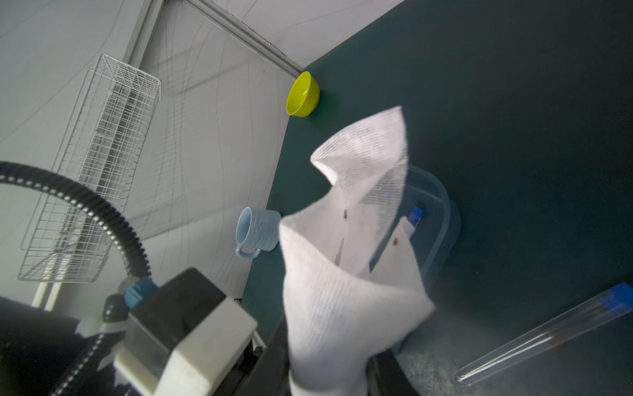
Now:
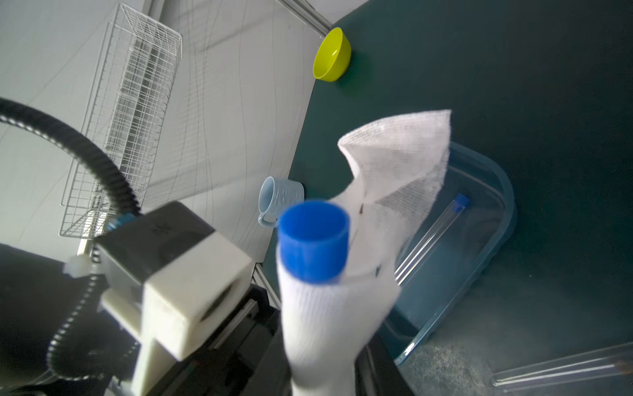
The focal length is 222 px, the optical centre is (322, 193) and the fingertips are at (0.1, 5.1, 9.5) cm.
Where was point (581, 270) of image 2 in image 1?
[513, 261]
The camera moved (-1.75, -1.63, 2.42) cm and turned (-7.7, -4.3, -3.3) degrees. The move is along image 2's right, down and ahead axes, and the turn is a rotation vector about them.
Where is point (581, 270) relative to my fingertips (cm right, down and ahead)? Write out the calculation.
Match in image 1: (513, 261)
Lens distortion: small
Corrected for the turn = (513, 261) rotated by (7.7, 4.3, 3.3) degrees = (533, 245)
Parallax in x = 533 - 581 = -48 px
Pixels from centre = 533 - 322 = 211 px
Depth = (focal length * move right - pixels from centre * move ahead) / parallax = (222 * (-1.75) - 211 * 2.42) / (-48) = (-388.5 - 510.62) / (-48) = -899.12 / (-48) = 18.7 cm
Right of the camera ~ 21.9 cm
Down from the camera ~ 6.1 cm
Offset = (right, down, depth) - fingertips = (21.9, 6.1, 18.7) - (0.1, 5.1, 9.5) = (21.8, 1.0, 9.2) cm
Between the fingers? no
